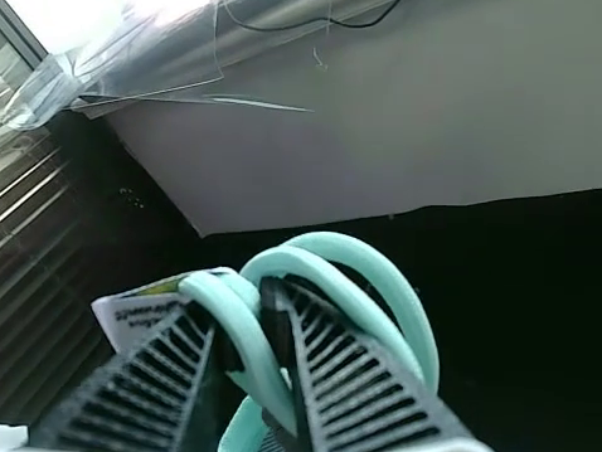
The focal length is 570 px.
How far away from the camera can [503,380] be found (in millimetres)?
465

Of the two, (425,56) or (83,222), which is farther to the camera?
(83,222)

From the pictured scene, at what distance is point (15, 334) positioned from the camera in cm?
58.1

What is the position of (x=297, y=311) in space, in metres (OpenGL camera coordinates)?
(-0.001, -0.017, -0.115)

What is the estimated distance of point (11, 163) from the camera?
568 mm

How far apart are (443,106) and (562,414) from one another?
9.62 inches

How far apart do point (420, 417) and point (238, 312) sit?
4.1 cm

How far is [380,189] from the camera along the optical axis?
22.24 inches

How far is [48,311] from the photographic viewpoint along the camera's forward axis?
607mm

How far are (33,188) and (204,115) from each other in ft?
0.657

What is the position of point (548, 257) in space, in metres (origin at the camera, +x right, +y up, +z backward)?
(0.214, -0.027, -0.510)

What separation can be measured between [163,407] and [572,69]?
0.399 m

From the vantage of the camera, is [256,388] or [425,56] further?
[425,56]

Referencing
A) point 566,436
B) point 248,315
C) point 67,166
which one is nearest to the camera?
point 248,315

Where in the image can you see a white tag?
(150,314)

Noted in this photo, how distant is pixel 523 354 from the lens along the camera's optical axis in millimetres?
470

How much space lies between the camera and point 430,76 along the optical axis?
0.443m

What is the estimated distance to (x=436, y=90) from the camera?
453mm
